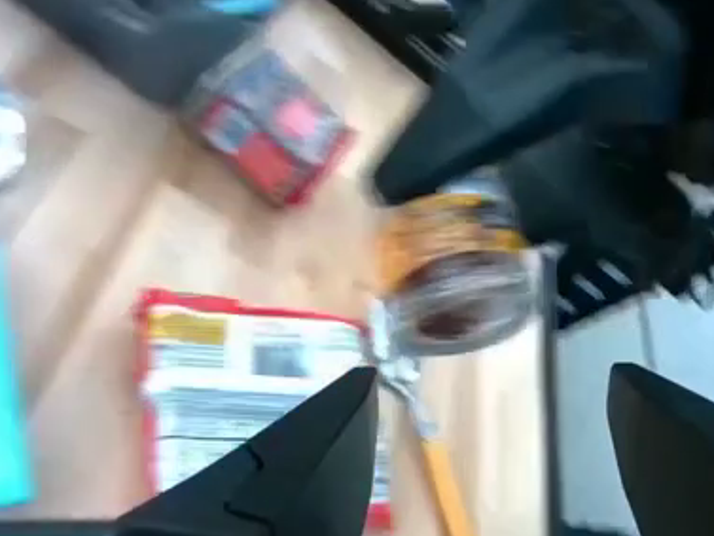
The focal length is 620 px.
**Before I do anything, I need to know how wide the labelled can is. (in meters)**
0.038 m

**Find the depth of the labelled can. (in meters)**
0.148 m

